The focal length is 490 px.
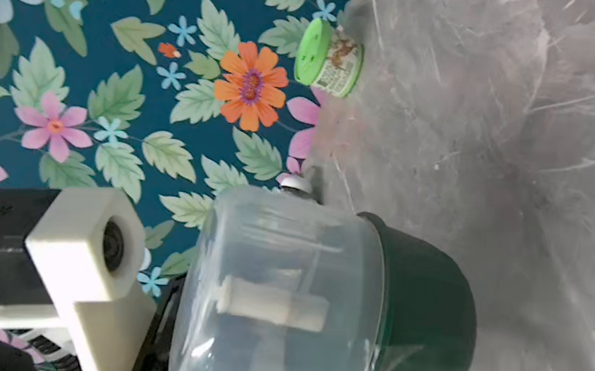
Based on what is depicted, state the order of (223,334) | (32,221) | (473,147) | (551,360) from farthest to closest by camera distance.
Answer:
(473,147), (551,360), (32,221), (223,334)

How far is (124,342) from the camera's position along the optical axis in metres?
0.219

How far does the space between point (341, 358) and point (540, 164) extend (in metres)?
0.174

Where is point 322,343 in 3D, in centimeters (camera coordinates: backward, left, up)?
(-17.5, -0.9, -5.3)

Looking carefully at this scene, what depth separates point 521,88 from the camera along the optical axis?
1.003ft

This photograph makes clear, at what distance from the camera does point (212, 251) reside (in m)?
0.180

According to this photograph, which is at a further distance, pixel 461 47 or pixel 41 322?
pixel 461 47

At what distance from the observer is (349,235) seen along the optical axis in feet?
0.631

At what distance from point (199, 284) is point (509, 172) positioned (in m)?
0.206

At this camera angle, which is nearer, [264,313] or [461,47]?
[264,313]

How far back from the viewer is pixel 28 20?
632mm

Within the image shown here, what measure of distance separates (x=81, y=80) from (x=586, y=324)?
23.79 inches

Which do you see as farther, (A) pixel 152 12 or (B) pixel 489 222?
(A) pixel 152 12

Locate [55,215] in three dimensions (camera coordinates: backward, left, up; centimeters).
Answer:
(-19.7, 8.1, -1.2)

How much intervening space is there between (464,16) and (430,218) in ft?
0.519

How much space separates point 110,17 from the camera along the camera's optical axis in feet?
2.139

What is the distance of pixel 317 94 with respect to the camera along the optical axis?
2.390 ft

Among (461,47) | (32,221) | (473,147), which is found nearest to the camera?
(32,221)

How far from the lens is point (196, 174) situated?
0.706 metres

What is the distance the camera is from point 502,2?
35.2 centimetres

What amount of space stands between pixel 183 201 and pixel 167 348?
0.484 metres

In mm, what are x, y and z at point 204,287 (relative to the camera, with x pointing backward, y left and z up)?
(-177, 30, -33)

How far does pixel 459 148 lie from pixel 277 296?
0.733 ft
